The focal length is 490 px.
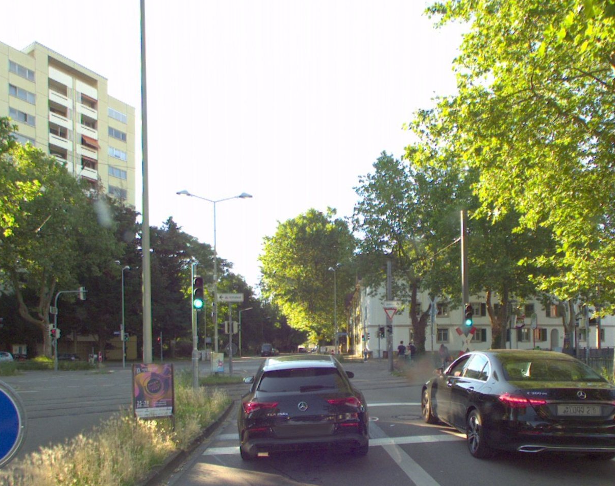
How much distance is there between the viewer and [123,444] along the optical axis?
20.7ft

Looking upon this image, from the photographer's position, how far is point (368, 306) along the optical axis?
5863 cm

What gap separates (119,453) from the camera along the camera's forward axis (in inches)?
201

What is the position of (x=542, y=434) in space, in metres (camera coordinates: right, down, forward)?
(2.63, 2.09, 5.29)

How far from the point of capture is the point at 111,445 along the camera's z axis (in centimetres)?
573

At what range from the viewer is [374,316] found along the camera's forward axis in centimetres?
5798

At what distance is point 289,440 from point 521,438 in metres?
2.68

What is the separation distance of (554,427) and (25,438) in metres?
5.25

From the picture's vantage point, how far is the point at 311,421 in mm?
5708

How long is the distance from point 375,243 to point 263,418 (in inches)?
1480

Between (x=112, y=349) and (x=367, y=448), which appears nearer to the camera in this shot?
(x=367, y=448)

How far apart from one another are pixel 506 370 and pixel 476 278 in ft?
104

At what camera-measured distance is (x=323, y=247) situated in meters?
62.7

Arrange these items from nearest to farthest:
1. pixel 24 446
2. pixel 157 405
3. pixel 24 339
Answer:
pixel 24 446, pixel 157 405, pixel 24 339

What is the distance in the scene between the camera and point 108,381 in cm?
2289

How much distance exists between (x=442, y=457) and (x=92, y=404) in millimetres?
11242

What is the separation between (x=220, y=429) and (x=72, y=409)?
5717 millimetres

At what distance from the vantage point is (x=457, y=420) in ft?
24.1

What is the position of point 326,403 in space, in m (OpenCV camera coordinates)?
(0.22, 1.92, 5.78)

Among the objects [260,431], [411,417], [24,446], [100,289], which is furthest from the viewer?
[100,289]

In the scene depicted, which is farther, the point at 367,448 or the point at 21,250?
the point at 21,250

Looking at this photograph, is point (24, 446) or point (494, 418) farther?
point (494, 418)

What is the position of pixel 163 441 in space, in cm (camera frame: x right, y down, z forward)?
(-213, 284, 680)
